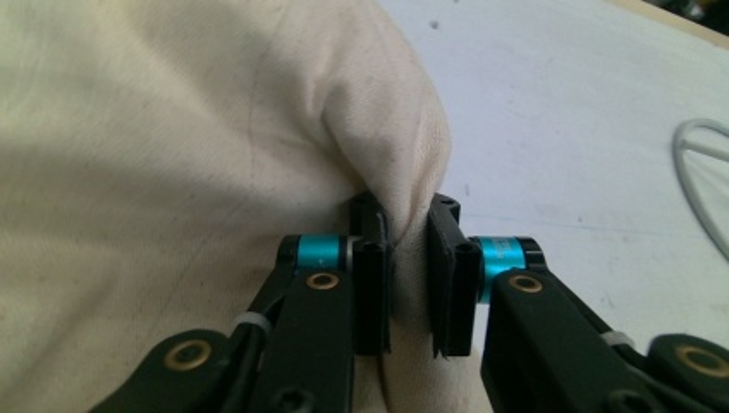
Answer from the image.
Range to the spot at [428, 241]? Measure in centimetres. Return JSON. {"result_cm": 9.5}
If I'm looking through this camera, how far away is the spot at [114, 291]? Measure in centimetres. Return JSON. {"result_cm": 9.2}
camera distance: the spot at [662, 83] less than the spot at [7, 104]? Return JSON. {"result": false}
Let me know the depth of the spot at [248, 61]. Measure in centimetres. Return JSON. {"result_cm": 11.3}
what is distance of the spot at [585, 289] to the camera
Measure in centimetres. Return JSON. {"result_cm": 16.5}
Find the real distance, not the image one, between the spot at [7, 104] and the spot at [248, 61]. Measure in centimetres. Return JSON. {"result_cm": 7.3}
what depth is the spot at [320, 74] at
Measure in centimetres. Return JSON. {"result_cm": 11.1}
